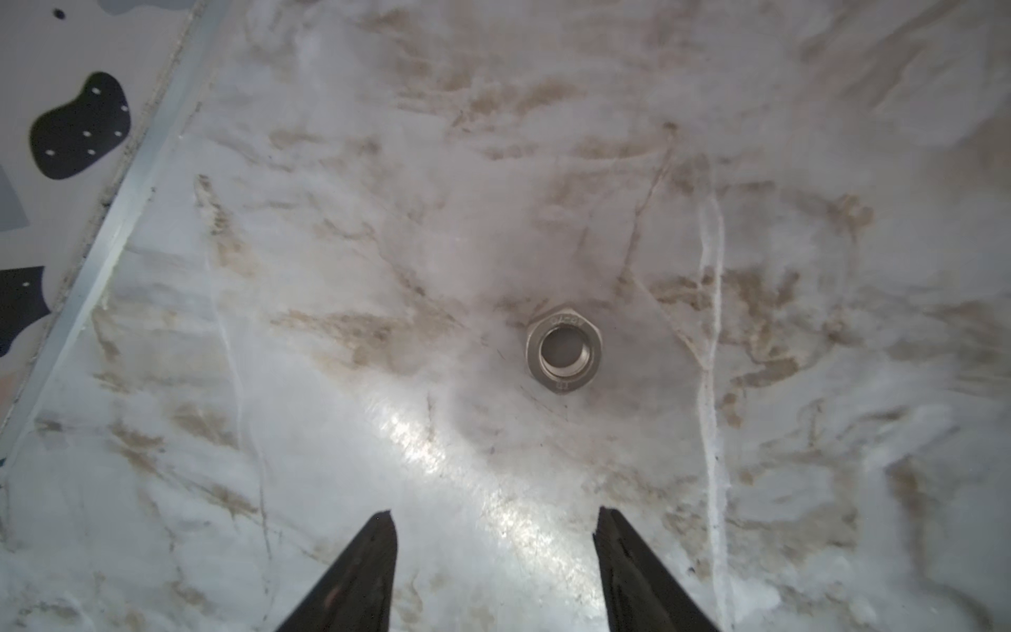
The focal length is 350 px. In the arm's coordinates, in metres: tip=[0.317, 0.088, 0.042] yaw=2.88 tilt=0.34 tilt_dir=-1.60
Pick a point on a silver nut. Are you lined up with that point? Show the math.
Silver nut: pixel (563, 336)
Spot straight below the gripper: (504, 466)
Gap right in the image ~ 0.020 m
Gap up in the image ~ 0.046 m
Image right, in the arm's axes = (cos(yaw), sin(yaw)) = (cos(2.88), sin(2.88)) = (-0.966, 0.259)
Image up, in the arm's axes = (-sin(yaw), cos(yaw)) = (-0.259, -0.966)
Move = gap right * image right + gap up * image up = 0.020 * (-0.966, 0.259) + 0.046 * (-0.259, -0.966) = (-0.031, -0.039) m
New position = tip + move = (0.317, 0.088) + (-0.031, -0.039) = (0.286, 0.049) m
Distance to move = sqrt((-0.031)**2 + (-0.039)**2) = 0.050 m
Lined up (within 0.02 m)? 0.050 >= 0.02, so no
